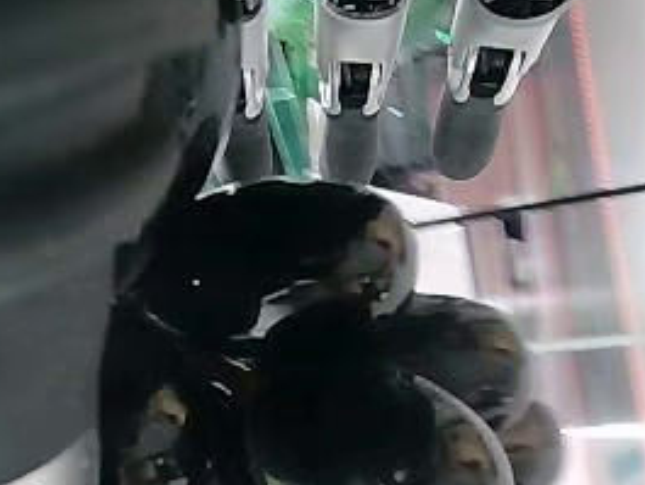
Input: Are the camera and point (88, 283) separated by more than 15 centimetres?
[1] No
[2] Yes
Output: 1
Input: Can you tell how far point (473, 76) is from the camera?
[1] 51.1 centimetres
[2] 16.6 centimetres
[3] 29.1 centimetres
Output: 2
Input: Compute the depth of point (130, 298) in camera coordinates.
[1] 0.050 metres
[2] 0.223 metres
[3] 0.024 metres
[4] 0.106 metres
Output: 4
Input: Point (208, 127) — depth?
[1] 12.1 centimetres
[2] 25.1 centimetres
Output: 1
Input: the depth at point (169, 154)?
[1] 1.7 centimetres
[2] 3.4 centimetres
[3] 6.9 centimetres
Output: 3
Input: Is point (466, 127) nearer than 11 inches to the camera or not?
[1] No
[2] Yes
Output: 2
